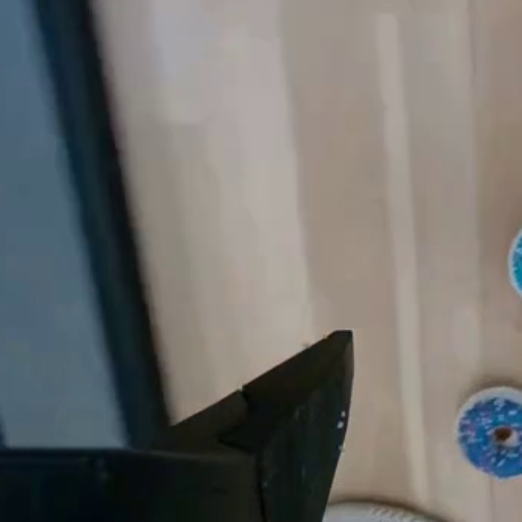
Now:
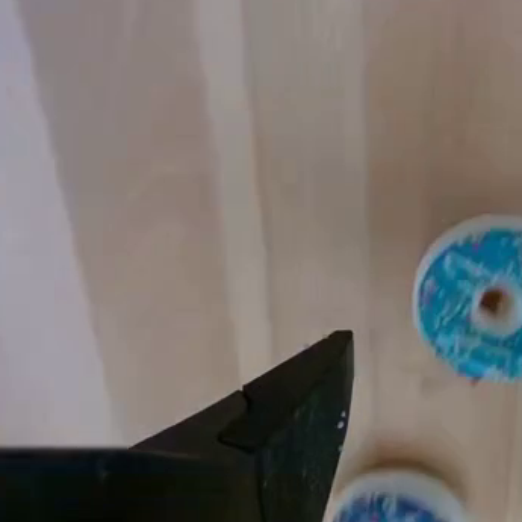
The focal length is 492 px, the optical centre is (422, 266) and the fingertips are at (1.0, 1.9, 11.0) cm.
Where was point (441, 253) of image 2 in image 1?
out of view
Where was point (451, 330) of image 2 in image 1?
out of view
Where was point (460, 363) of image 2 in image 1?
out of view
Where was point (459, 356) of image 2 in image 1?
out of view
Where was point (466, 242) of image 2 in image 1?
out of view
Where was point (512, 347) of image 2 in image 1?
out of view
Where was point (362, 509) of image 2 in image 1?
[480, 408]
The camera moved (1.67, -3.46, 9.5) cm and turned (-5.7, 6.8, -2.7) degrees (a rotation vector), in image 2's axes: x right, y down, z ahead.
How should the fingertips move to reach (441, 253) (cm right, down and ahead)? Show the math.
Same point in image 1: out of view, so can't triangulate
Depth ≈ 13.7 cm
Right of the camera = (x - centre x) × depth / focal length = (441 - 422) × 13.7 / 492 = 0.5 cm
Down from the camera = (y - centre y) × depth / focal length = (253 - 266) × 13.7 / 492 = -0.4 cm
Offset = (right, down, depth) - fingertips = (0.5, -0.4, 13.7) - (1.0, 1.9, 11.0) = (-0.5, -2.3, 2.7) cm
Between the fingers? no
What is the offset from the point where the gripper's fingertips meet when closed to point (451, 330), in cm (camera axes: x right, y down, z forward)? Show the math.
Same point in image 1: out of view, so can't triangulate
Depth ≈ 14.2 cm
Right of the camera = (x - centre x) × depth / focal length = (451 - 422) × 14.2 / 492 = 0.8 cm
Down from the camera = (y - centre y) × depth / focal length = (330 - 266) × 14.2 / 492 = 1.8 cm
Offset = (right, down, depth) - fingertips = (0.8, 1.8, 14.2) - (1.0, 1.9, 11.0) = (-0.2, -0.1, 3.2) cm
Between the fingers? no
